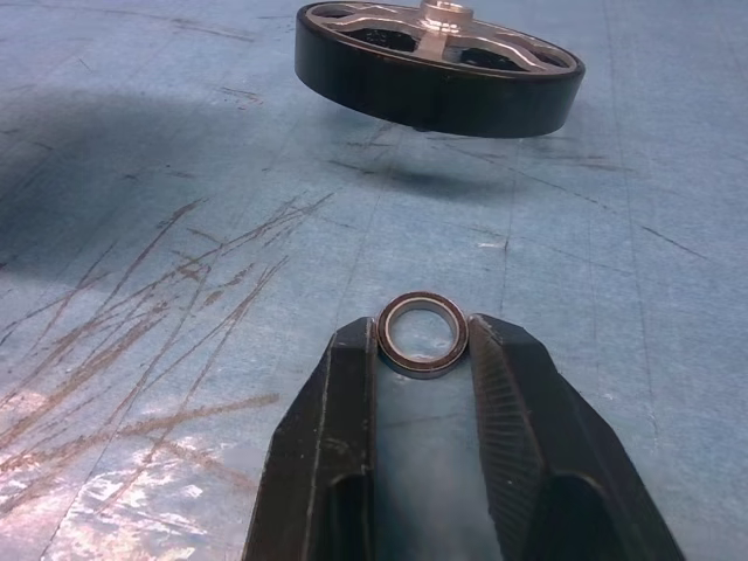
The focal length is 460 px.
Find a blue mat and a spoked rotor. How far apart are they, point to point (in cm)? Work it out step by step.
Blue mat: pixel (142, 234), depth ≈ 12.8 cm
Spoked rotor: pixel (438, 64), depth ≈ 11.1 cm
Difference in the image plane ≈ 9.0 cm
Depth difference = 12.8 − 11.1 = 1.7 cm
Straight-line distance = √(difference in the image plane² + depth difference²) = √(9.0² + 1.7²) = 9.2 cm
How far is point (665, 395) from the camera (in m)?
0.10
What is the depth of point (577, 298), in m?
0.11
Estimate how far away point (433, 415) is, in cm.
9.6
